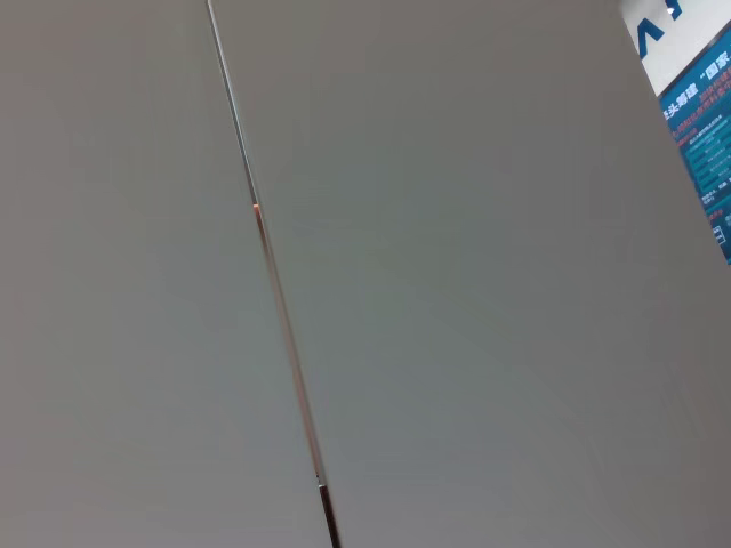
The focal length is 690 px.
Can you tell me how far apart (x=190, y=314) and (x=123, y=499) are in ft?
0.44

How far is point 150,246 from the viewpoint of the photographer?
52.7 centimetres

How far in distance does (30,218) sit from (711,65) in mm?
7084

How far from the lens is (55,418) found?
0.48 m

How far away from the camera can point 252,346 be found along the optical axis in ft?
1.72

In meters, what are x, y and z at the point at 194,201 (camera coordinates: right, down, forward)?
(-0.140, -0.058, 0.543)

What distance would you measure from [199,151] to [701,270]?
18.03 inches

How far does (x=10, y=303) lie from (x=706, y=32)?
7.08 m

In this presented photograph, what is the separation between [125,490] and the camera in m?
0.48

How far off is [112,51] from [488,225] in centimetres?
33.9

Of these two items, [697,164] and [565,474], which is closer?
[565,474]

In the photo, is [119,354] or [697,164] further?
[697,164]

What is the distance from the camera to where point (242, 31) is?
1.938 ft

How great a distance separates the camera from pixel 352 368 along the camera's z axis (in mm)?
535

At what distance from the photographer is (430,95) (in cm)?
61.8

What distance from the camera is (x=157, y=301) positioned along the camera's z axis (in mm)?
517

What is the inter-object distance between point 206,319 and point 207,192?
10.2cm

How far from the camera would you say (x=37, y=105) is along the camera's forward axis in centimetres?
53.6

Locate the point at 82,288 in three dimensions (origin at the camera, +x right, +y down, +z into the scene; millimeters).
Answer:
(-212, 9, 508)

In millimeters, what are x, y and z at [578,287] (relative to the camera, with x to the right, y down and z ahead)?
(178, 10, 603)
